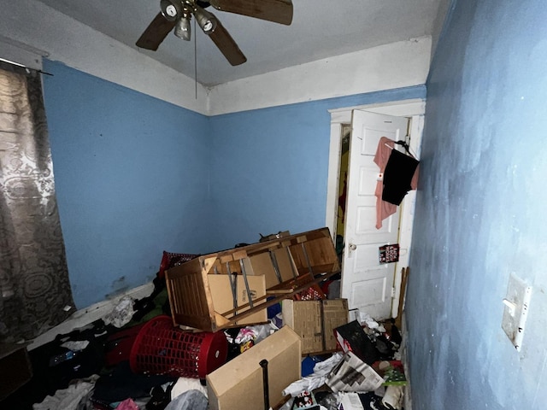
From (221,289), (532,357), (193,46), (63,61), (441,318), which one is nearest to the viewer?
(532,357)

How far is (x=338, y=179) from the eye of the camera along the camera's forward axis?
2920 mm

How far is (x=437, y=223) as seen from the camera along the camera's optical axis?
1318 millimetres

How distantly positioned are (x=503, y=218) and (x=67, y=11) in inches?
135

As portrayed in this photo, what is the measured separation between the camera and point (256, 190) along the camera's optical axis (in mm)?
3465

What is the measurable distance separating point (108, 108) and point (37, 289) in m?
1.91

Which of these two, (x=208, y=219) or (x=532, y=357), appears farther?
(x=208, y=219)

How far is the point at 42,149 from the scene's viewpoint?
2.00 metres

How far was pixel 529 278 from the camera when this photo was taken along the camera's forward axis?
46cm

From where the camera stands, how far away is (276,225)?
3348mm

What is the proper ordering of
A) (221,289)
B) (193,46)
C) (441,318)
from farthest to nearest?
(193,46), (221,289), (441,318)

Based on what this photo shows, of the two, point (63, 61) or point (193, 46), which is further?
point (193, 46)

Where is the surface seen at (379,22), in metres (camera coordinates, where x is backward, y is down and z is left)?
(-2.13, -1.70, -0.99)

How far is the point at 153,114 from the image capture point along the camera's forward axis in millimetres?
2961

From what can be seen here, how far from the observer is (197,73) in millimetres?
3229

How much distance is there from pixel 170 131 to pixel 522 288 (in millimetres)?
3566

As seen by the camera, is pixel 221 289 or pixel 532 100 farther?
pixel 221 289

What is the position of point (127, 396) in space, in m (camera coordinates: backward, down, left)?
(-1.58, 1.32, 1.01)

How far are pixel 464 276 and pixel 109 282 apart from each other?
10.8 feet

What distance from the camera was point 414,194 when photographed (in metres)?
2.40

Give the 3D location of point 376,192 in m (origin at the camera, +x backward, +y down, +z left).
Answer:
(-2.36, -0.13, -1.06)

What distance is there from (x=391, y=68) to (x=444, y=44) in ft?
3.45

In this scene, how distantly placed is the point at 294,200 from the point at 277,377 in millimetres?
2030
